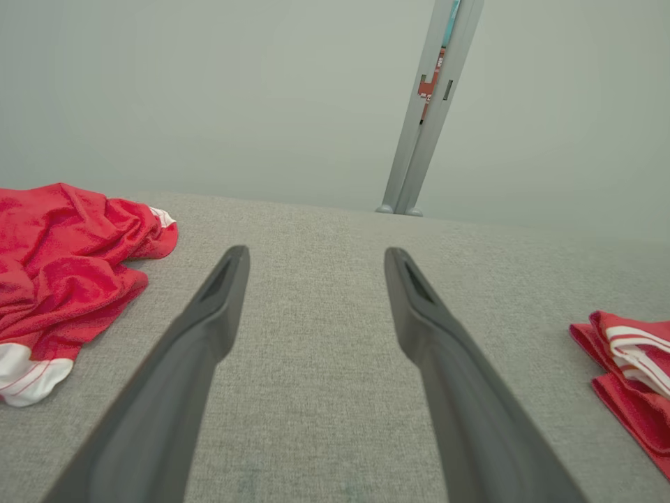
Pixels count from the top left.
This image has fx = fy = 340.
Between point (456, 141) and point (629, 219), the one that lies farther from the camera is point (629, 219).
Between point (301, 22) and point (260, 235), the one that lies farther from the camera is point (301, 22).
Between point (493, 271) and point (226, 291), the one that lies farther from the camera is point (493, 271).
The z-distance from the camera to point (255, 96) is 59.9 cm.
Point (226, 291) and point (456, 141) sit about 69.6 cm from each other.
